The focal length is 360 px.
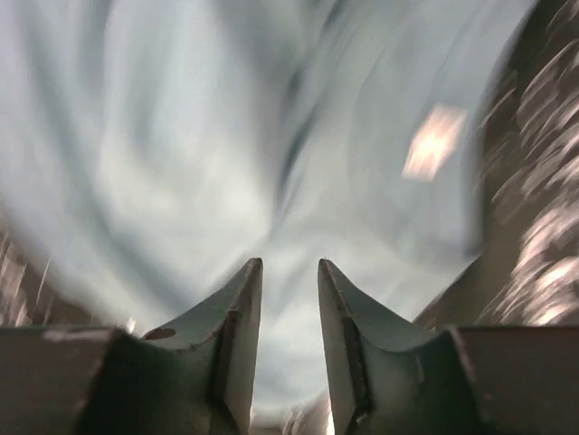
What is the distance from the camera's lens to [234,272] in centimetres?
28.9

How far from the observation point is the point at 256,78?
0.232 metres

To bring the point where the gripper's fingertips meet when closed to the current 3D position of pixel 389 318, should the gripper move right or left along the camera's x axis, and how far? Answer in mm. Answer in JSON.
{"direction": "right", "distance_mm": 25}

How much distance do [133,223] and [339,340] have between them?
0.253 meters

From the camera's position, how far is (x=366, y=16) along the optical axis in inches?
8.17

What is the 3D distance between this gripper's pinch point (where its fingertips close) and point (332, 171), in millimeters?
113

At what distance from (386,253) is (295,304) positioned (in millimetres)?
86

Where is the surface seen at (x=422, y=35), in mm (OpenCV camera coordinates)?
(76, -109, 206)

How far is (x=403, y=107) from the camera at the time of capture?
222mm

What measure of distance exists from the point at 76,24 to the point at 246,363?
0.867ft

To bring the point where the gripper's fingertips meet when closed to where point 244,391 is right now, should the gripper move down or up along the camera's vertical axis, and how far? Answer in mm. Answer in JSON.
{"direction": "down", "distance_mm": 25}

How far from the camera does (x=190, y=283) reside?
30.2 cm

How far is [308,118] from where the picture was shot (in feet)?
0.770

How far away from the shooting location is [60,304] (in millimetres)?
342

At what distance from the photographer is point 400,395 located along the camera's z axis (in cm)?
4.6

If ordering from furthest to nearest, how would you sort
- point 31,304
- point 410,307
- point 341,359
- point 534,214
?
point 31,304 → point 410,307 → point 534,214 → point 341,359

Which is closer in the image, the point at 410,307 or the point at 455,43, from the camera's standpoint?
the point at 455,43

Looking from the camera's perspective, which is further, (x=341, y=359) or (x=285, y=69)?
(x=285, y=69)

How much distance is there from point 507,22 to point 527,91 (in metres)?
0.041

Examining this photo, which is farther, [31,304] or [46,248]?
[31,304]

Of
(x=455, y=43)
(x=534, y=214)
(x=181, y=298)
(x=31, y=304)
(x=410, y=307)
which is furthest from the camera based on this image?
(x=31, y=304)

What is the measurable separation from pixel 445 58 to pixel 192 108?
166 mm

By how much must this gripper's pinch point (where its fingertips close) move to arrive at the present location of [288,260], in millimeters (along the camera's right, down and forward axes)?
(-2, 11, 127)

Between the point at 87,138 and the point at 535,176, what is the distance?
12.49 inches

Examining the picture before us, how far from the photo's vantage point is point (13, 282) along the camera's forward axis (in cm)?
34.3

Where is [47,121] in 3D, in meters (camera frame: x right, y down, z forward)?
(-0.191, -0.077, 0.272)

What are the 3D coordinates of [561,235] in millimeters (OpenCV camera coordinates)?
(178, 9, 232)
